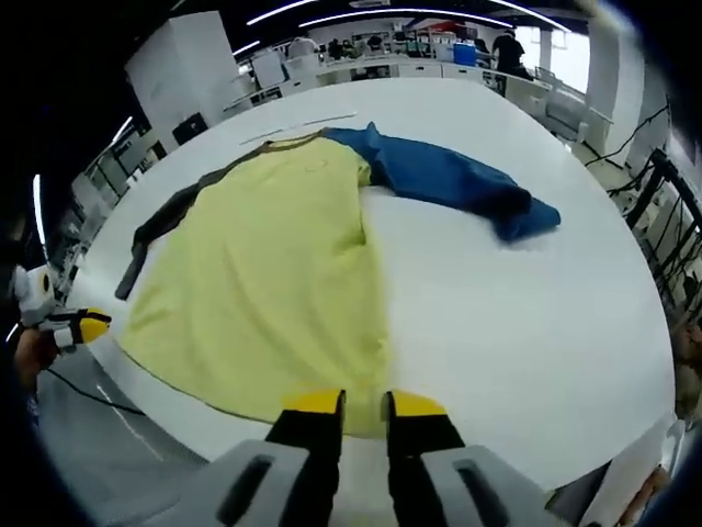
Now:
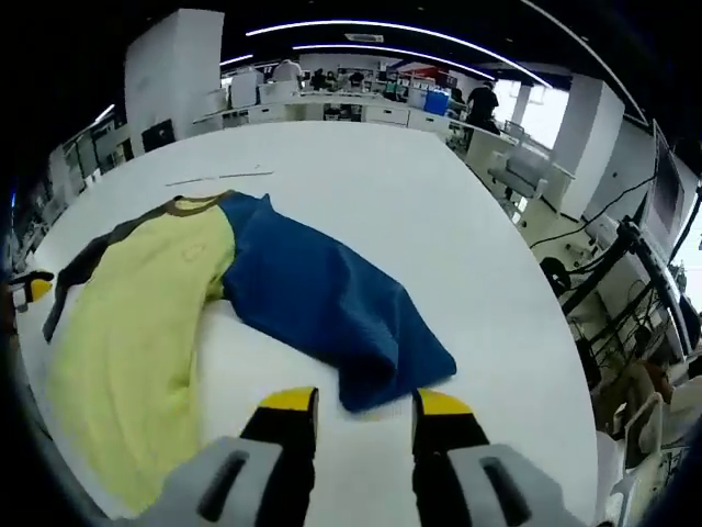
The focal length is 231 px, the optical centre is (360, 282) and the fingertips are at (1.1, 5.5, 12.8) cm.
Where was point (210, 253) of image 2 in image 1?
[338, 160]
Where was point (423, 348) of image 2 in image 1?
[537, 202]
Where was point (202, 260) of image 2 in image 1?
[333, 165]
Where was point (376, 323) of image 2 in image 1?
[505, 180]
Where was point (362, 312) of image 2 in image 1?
[492, 178]
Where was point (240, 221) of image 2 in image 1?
[353, 141]
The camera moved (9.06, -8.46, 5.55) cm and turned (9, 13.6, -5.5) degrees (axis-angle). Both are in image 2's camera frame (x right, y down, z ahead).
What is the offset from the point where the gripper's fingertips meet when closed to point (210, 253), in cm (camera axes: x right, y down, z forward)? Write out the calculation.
Same point in image 1: (338, 160)
Lens distortion: too large to triangulate
Depth: about 21.9 cm
Right of the camera: about -17.0 cm
Down from the camera: about -3.3 cm
From the fingertips = (right, down, depth) - fingertips = (-17.0, -3.3, 21.9) - (1.1, 5.5, 12.8) = (-18.1, -8.8, 9.1) cm
Is that point where the fingertips would close? no
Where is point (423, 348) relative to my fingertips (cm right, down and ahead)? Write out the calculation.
Same point in image 1: (537, 202)
Lens distortion: too large to triangulate
Depth: about 16.9 cm
Right of the camera: about 4.9 cm
Down from the camera: about 5.1 cm
From the fingertips = (right, down, depth) - fingertips = (4.9, 5.1, 16.9) - (1.1, 5.5, 12.8) = (3.8, -0.4, 4.1) cm
Is that point where the fingertips would close? no
